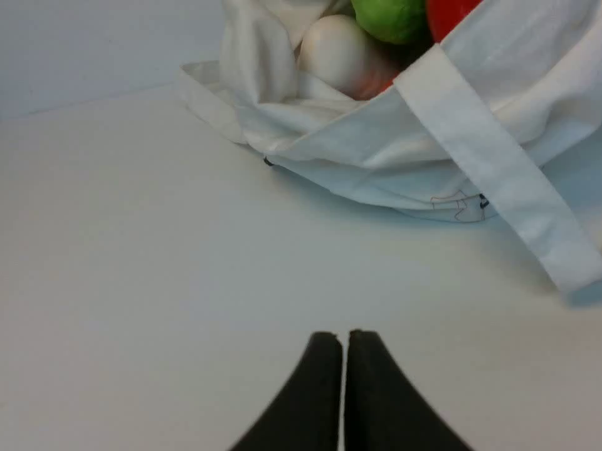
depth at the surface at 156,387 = 11.4 in
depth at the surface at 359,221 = 14.2 in
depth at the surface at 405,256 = 13.0 in
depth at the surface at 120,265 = 14.5 in
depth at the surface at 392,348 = 11.1 in
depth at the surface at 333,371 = 3.8 in
